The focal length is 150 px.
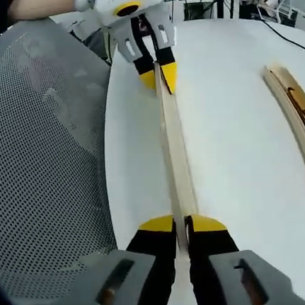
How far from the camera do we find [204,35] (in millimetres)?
297

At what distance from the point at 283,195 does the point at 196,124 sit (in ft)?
0.461

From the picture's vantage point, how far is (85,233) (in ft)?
0.511

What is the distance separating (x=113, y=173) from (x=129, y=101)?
0.397 feet

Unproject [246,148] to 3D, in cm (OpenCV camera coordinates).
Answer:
(11.0, -0.5, 15.1)

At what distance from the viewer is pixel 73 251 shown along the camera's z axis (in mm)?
129

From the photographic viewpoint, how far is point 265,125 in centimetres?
15.4

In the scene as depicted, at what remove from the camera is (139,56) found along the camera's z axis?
0.168m

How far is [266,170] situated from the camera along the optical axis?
133 mm

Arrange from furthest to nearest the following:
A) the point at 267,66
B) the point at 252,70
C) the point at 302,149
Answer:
the point at 252,70
the point at 267,66
the point at 302,149

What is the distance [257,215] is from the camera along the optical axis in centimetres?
11.7

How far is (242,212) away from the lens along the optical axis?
0.408 feet

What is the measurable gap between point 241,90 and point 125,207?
231 mm

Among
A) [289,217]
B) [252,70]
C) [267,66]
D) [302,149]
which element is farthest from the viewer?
[252,70]

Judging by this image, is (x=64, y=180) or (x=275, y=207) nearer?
(x=275, y=207)

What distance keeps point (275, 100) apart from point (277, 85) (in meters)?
0.025

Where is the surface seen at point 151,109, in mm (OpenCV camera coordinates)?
(-2, -62, 214)

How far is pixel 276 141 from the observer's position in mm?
141

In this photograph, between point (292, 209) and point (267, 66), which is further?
point (267, 66)

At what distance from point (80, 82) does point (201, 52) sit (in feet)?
0.831

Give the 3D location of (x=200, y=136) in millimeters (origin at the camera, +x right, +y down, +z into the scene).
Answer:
(58, -20, 174)

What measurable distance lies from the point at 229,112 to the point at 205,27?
368 mm
